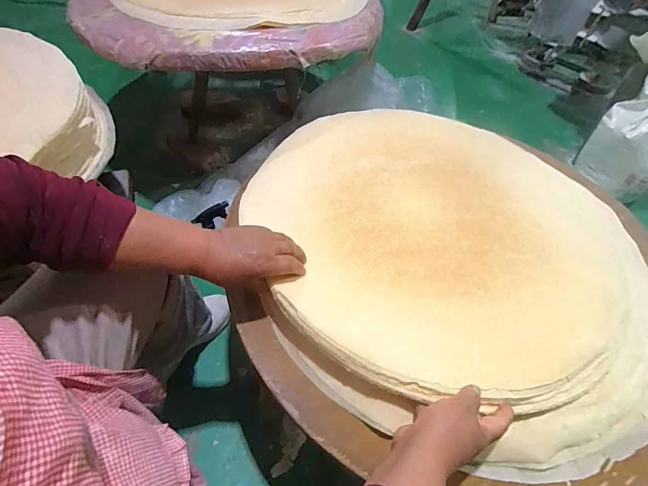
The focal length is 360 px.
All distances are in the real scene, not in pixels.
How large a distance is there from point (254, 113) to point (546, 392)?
4.095 ft

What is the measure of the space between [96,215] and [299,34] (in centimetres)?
60.6

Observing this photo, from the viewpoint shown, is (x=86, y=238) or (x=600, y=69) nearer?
(x=86, y=238)

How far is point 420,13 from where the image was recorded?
1.909 metres

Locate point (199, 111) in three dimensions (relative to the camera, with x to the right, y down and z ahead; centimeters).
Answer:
(-47.7, -50.2, 130.6)

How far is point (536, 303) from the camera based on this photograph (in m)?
0.522

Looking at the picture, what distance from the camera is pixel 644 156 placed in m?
1.081

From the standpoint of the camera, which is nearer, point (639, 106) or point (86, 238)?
point (86, 238)

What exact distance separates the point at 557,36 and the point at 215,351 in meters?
1.870

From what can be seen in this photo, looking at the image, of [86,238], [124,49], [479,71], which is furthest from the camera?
[479,71]

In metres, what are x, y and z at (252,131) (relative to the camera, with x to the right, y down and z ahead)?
(-0.278, -0.430, 1.328)

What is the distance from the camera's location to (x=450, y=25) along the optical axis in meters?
1.978

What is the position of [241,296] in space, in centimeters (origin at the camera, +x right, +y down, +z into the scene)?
(-11.2, 7.1, 48.2)

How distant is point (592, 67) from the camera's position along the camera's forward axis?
1.595 m

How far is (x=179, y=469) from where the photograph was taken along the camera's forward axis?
414 millimetres

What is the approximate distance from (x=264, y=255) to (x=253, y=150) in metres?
0.720

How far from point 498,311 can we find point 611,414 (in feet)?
0.558

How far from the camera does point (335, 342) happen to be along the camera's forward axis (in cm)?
44.0

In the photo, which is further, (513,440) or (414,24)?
(414,24)

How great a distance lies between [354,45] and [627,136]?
0.867 m

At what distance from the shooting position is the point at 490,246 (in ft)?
1.900

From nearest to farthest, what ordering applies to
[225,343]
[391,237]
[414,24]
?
[391,237] → [225,343] → [414,24]

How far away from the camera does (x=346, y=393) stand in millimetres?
464
